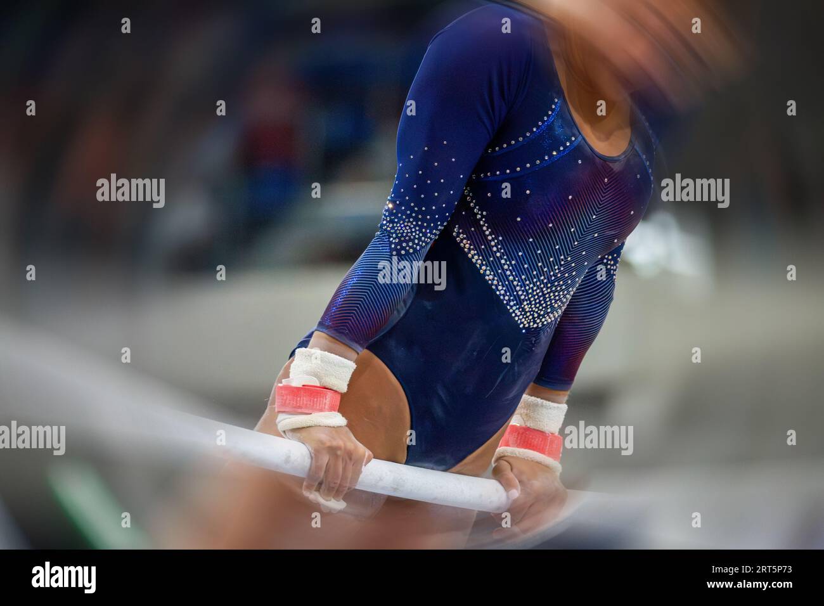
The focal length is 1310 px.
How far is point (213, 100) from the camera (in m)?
1.982
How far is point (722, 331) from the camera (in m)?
2.171
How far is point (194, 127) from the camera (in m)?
1.975
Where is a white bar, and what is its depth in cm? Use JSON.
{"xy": [368, 479], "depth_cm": 153.5}
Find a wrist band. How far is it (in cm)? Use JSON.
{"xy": [535, 433], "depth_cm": 171.4}
